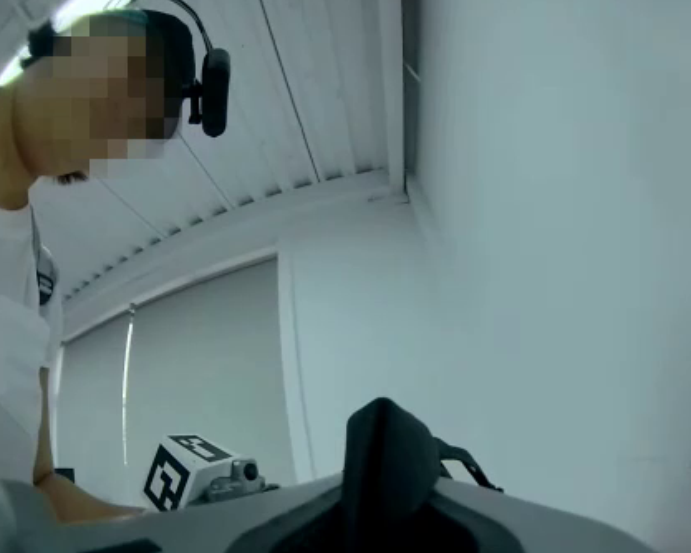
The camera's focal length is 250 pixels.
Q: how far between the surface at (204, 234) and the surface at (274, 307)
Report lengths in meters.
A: 0.846
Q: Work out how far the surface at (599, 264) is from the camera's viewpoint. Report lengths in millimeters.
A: 364
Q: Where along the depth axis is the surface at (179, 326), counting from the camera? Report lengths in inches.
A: 68.9
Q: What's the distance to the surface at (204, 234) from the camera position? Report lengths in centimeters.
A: 188.7
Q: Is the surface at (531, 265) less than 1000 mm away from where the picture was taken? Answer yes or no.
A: Yes
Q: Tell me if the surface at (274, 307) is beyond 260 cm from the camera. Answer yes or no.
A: No
